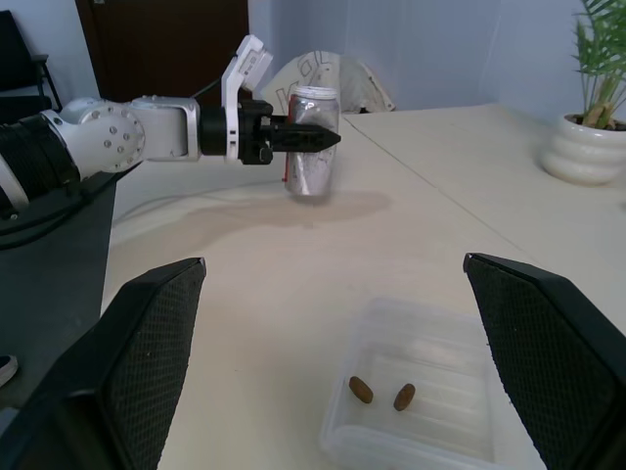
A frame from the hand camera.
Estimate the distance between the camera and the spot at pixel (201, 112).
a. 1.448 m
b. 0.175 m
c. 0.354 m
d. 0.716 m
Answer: c
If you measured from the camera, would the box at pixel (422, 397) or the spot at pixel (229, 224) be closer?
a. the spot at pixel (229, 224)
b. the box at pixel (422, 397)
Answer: b
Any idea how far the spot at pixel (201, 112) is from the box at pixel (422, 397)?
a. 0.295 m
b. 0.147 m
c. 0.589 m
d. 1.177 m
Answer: a
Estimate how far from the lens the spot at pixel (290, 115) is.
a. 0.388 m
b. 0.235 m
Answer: a
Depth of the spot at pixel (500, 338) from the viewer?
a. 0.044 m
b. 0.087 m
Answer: b
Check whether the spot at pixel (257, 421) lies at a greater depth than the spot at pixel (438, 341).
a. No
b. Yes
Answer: a
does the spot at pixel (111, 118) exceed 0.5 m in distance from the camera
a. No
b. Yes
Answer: a
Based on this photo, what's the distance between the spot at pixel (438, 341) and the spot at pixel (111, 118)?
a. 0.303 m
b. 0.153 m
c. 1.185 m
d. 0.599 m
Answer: a
